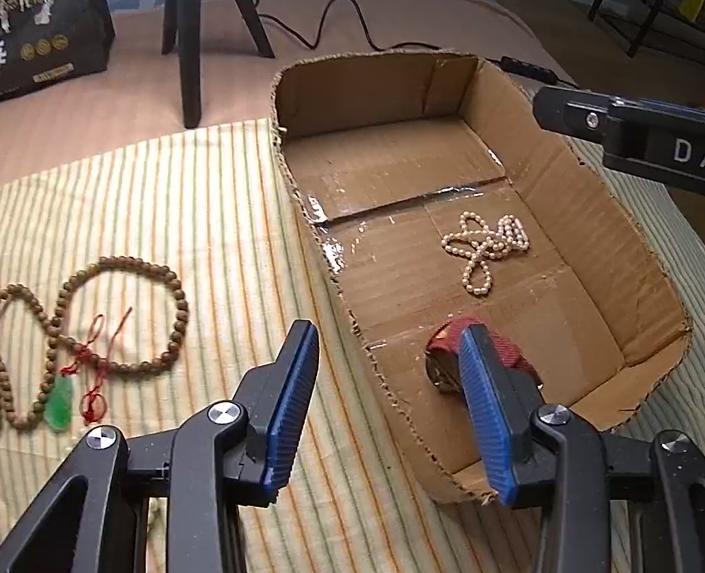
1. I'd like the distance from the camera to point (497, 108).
285 mm
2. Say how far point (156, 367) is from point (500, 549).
201 mm
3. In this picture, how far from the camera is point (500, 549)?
179 mm
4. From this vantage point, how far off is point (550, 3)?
1445 mm
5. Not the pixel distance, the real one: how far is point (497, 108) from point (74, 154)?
338 mm
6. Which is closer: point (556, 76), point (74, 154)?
point (74, 154)
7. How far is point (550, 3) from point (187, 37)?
1908 mm
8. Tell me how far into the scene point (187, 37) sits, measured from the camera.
264 mm
